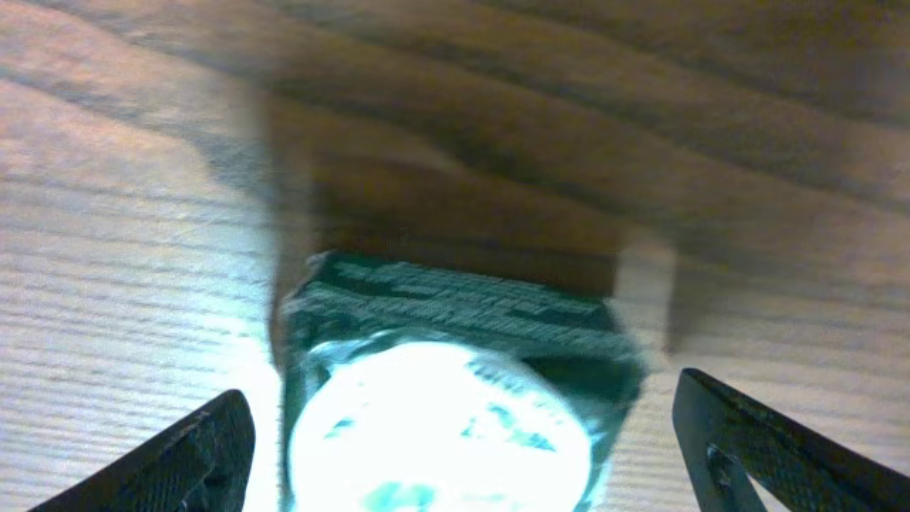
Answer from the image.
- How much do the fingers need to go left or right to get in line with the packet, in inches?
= 0.1 to the right
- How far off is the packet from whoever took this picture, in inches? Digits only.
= 3.0
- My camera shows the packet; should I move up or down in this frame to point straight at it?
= up
